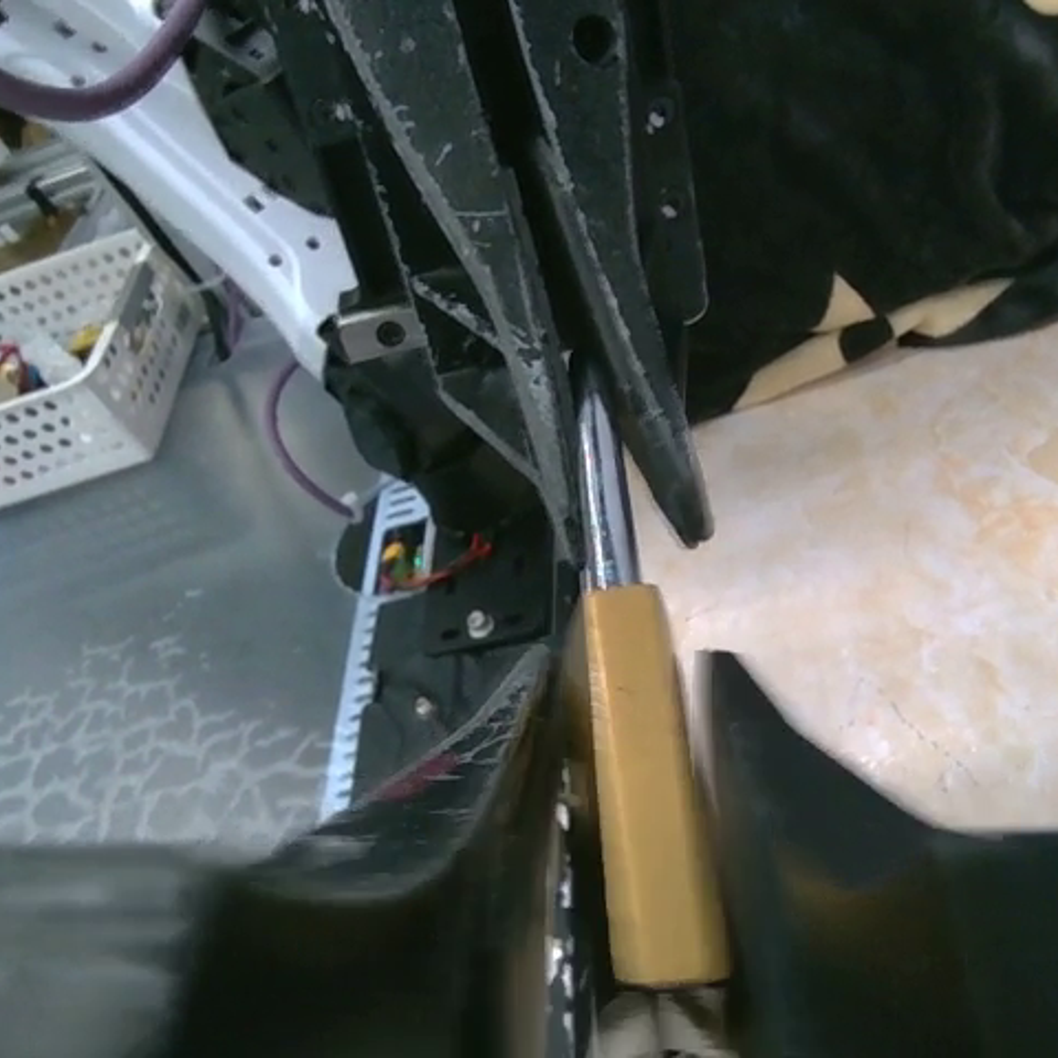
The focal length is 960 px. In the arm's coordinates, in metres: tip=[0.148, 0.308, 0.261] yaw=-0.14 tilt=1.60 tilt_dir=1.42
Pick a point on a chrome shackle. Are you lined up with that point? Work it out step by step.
Chrome shackle: at (605, 519)
Going straight down, the gripper lands at: (643, 667)
Gap right in the picture ≈ 0.002 m
Gap up in the picture ≈ 0.007 m
Picture right, in the arm's axes = (cos(yaw), sin(yaw)) = (cos(-0.14), sin(-0.14)) = (0.990, -0.140)
Picture up, in the arm's axes = (-sin(yaw), cos(yaw)) = (0.140, 0.990)
Move = gap right · picture right + gap up · picture up = 0.002 · (0.990, -0.140) + 0.007 · (0.140, 0.990) = (0.003, 0.007) m
New position = tip + move = (0.148, 0.308) + (0.003, 0.007) = (0.151, 0.315) m
Distance to move = √(0.003² + 0.007²) = 0.008 m
Lined up (within 0.02 m)? 0.008 < 0.02, so yes
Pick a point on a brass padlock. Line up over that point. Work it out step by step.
Brass padlock: at (642, 816)
Going straight down, the gripper lands at: (643, 667)
Gap right in the picture ≈ 0.010 m
Gap up in the picture ≈ -0.043 m
Picture right, in the arm's axes = (cos(yaw), sin(yaw)) = (cos(-0.14), sin(-0.14)) = (0.990, -0.140)
Picture up, in the arm's axes = (-sin(yaw), cos(yaw)) = (0.140, 0.990)
Move = gap right · picture right + gap up · picture up = 0.010 · (0.990, -0.140) + (-0.043) · (0.140, 0.990) = (0.004, -0.044) m
New position = tip + move = (0.148, 0.308) + (0.004, -0.044) = (0.152, 0.264) m
Distance to move = √(0.004² + (-0.044)²) = 0.044 m
Already lined up (within 0.02 m)? 0.044 ≥ 0.02, so no
